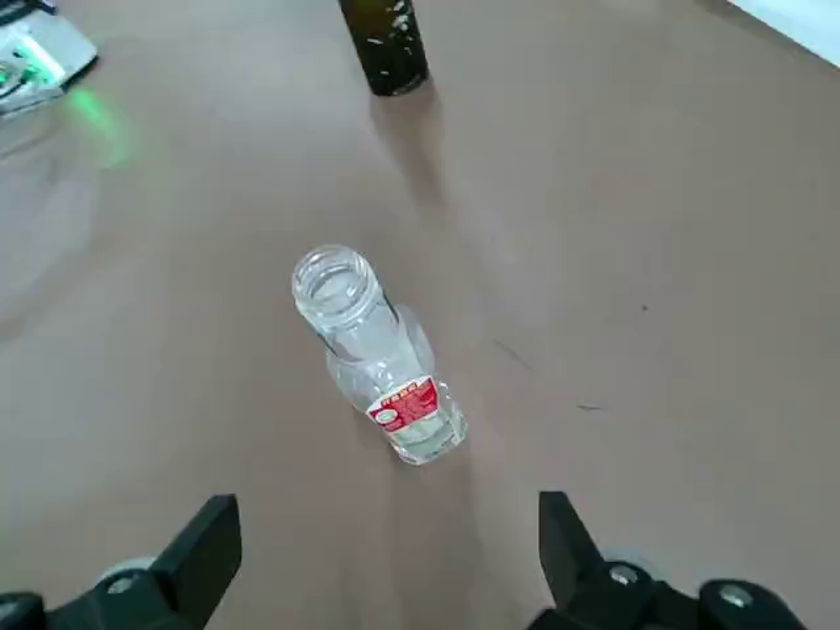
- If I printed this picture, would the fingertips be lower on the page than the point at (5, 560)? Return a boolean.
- False.
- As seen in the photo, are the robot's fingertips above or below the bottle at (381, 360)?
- Below.
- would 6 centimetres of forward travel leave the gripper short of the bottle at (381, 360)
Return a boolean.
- True
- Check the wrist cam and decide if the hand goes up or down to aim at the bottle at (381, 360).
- Up.
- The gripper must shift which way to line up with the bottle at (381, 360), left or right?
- Left.
